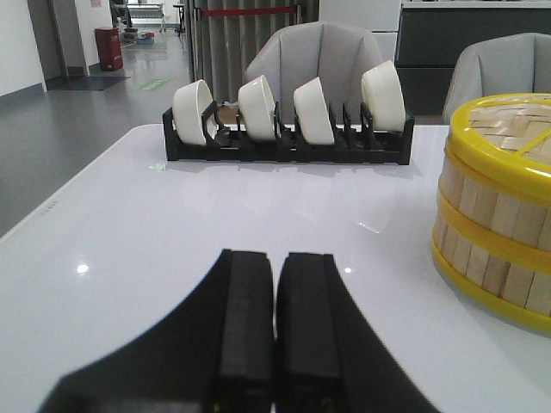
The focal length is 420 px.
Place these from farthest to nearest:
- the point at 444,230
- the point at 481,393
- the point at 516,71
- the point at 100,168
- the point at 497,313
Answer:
the point at 516,71 → the point at 100,168 → the point at 444,230 → the point at 497,313 → the point at 481,393

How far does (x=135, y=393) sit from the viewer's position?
0.063 meters

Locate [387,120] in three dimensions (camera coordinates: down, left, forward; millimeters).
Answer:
(-107, -179, 678)

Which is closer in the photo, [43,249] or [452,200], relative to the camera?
[452,200]

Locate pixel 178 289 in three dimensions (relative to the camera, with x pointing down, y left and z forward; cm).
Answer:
(9.7, 9.3, 40.3)

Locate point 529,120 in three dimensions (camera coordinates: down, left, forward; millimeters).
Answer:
(-57, -215, 360)

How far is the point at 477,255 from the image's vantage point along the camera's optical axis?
37.2 cm

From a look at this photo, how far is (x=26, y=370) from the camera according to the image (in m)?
0.317

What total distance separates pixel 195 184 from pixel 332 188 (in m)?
0.202

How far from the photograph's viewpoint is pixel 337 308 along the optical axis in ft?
0.301

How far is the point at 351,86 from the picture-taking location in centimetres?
142.2

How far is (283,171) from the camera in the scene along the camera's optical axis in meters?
0.670

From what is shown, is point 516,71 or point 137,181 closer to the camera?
point 137,181

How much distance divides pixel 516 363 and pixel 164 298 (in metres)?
0.294

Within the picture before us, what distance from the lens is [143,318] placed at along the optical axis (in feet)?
1.205

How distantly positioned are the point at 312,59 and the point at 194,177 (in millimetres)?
976

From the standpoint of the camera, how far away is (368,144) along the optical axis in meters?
0.714

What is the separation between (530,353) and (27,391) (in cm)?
37.5

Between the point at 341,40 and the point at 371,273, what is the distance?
1180 millimetres

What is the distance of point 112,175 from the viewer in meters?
0.657

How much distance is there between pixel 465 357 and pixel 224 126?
0.576 metres

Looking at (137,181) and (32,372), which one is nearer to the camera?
(32,372)

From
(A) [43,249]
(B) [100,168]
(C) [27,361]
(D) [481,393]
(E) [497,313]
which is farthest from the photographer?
(B) [100,168]
